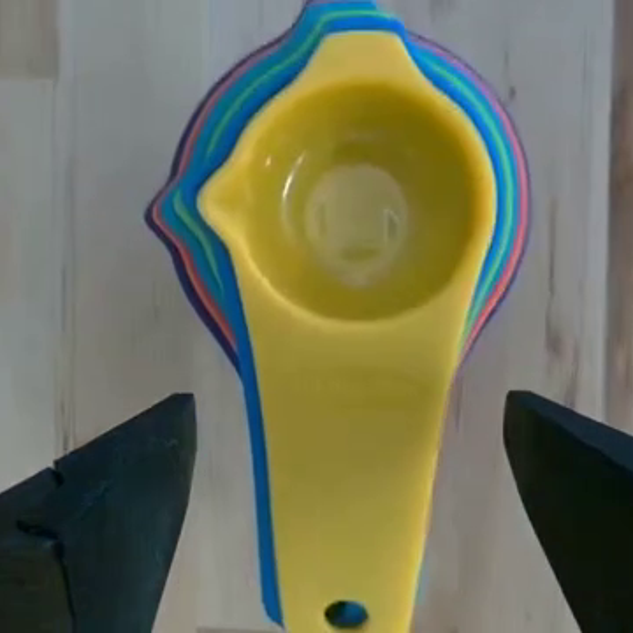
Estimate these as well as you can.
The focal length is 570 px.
Query: Still short of the nested measuring cups seen at (356, 229) after the jaws advance 1 cm straight ahead?
Result: Yes.
Query: Is the gripper lined up with the nested measuring cups seen at (356, 229) to within 2 cm?
Result: No.
